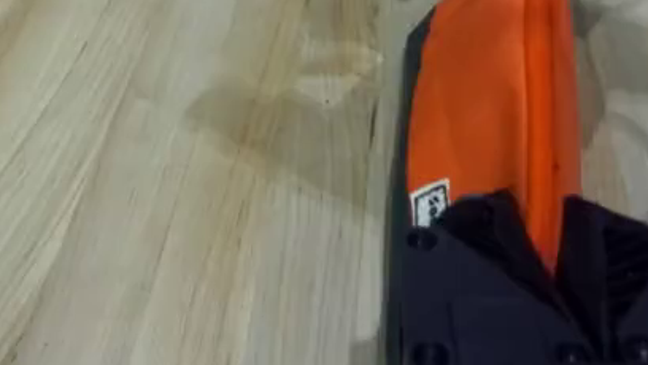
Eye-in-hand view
(1) What distance is the orange fabric at (x=502, y=92) from the camera at?
Solution: 216 millimetres
(2) If I'm looking through this camera, how far away is point (x=326, y=265)?
Solution: 270 millimetres
(3) What's the camera's distance to point (x=208, y=30)?
Solution: 358 millimetres
(4) Tell me the distance from the viewpoint to point (x=440, y=167).
Solution: 235 millimetres
(5) Tell me if point (x=331, y=108) is farther away than point (x=327, y=232). Reply YES or NO.
Solution: YES
(6) Distance of point (x=383, y=130) from the lens?
Solution: 314 millimetres
